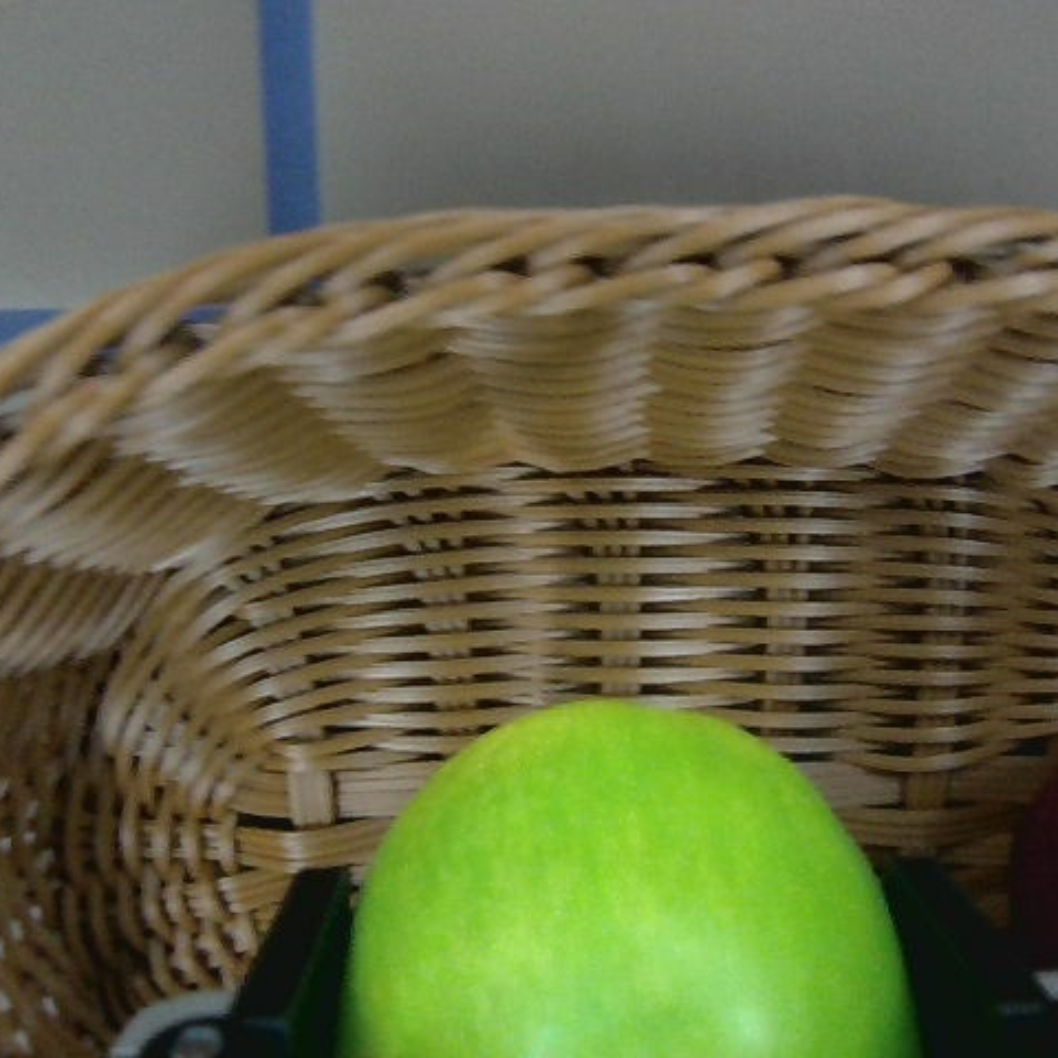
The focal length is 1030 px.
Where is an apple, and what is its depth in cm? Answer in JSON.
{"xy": [616, 880], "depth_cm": 11.6}
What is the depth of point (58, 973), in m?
0.21
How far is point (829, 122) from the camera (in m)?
0.20
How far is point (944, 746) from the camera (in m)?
0.22
